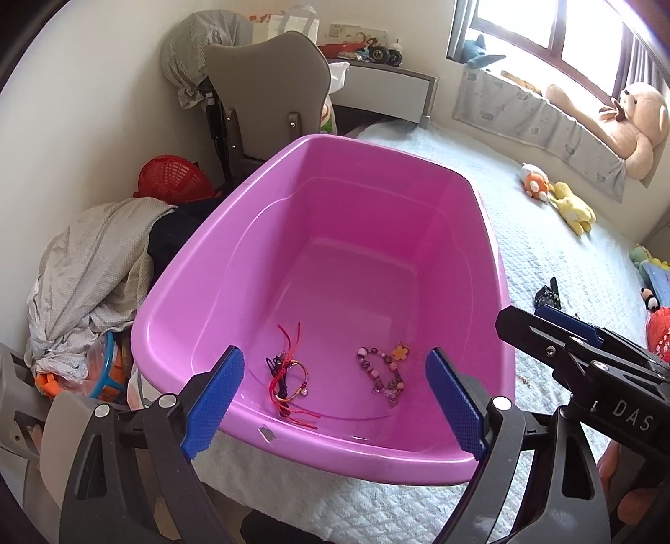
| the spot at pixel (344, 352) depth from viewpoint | 32.8 centimeters |
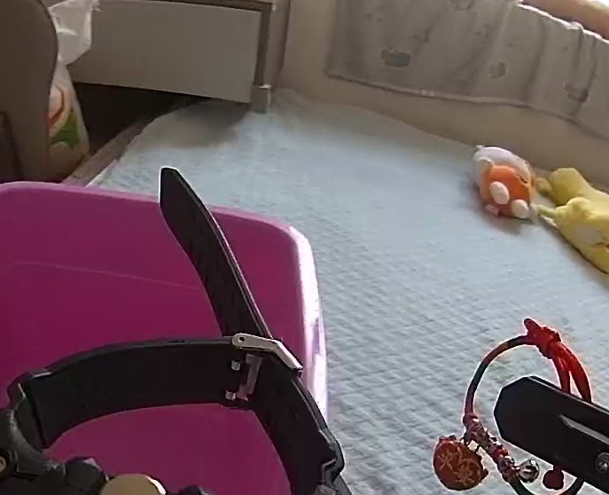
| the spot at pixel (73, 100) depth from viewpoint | 87.3 centimeters |
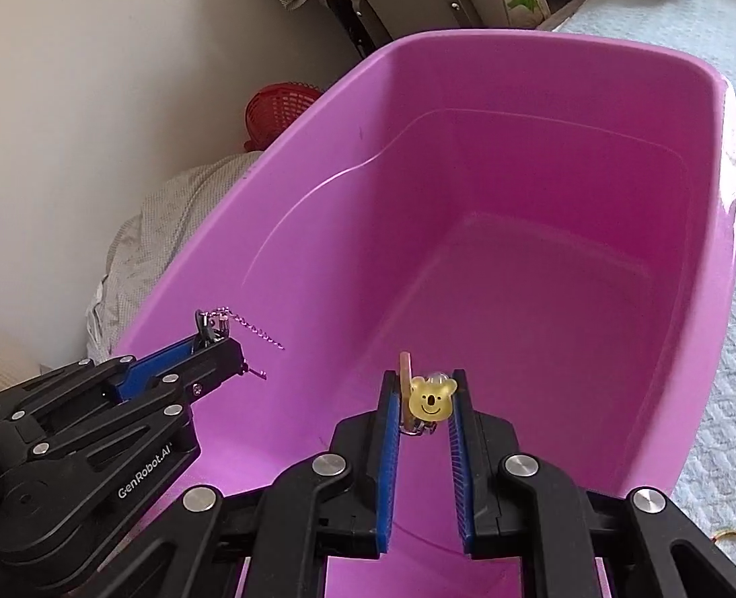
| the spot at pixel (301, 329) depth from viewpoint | 30.5 centimeters |
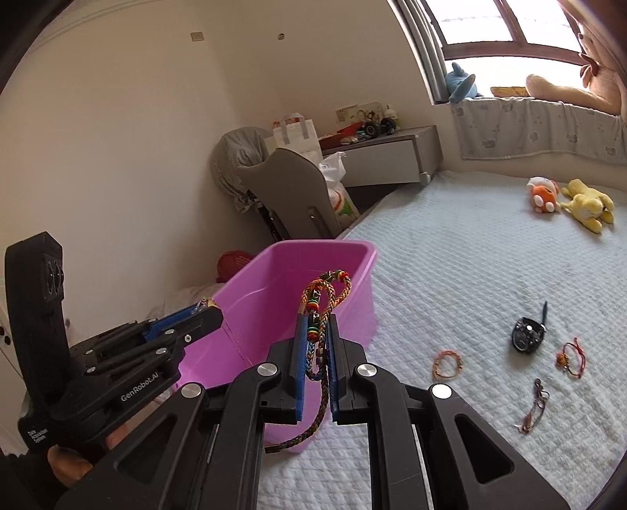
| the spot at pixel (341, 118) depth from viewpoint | 130.7 centimeters |
